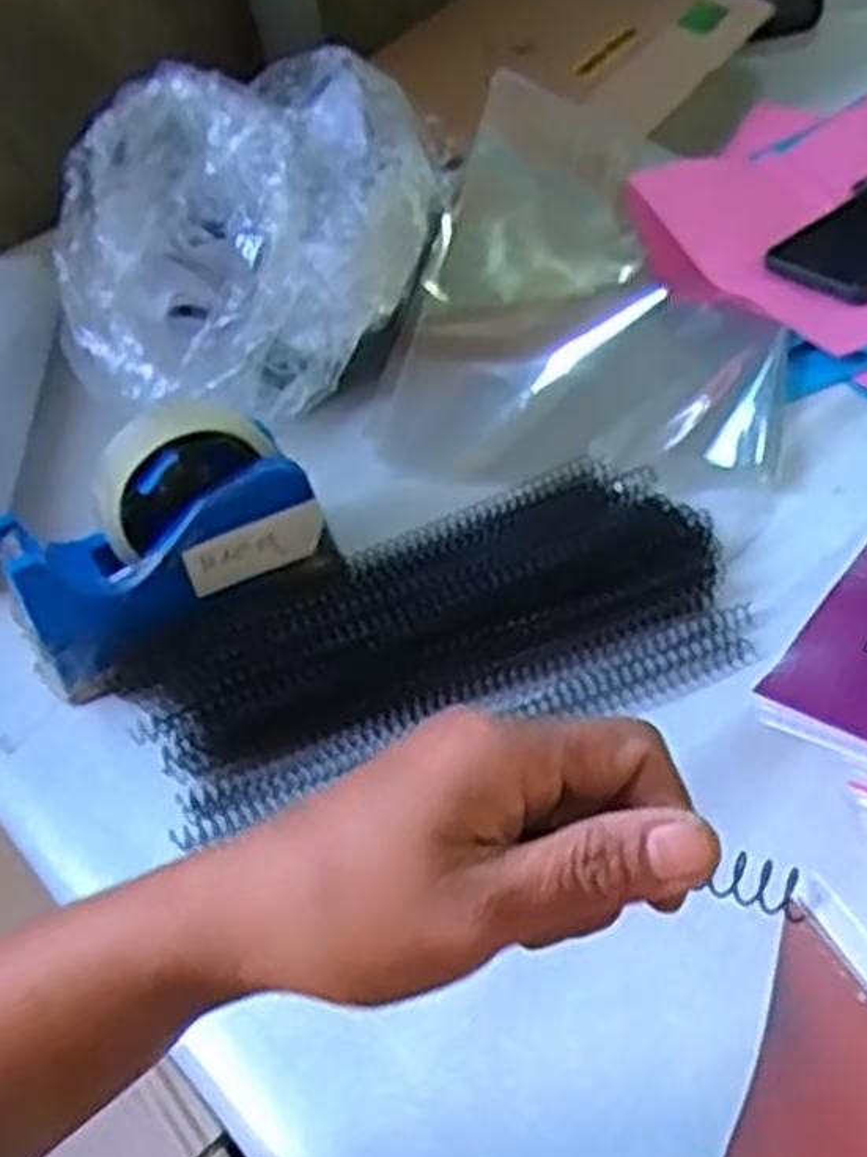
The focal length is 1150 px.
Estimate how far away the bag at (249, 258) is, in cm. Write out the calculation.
Opposite edges: (55, 234), (433, 234)
True size ≈ 21.1 cm
Size in the image = 433 - 55 = 378 px
Depth = focal length * true size / size in the image = 1150 * 21.1 / 378 = 64.2 cm
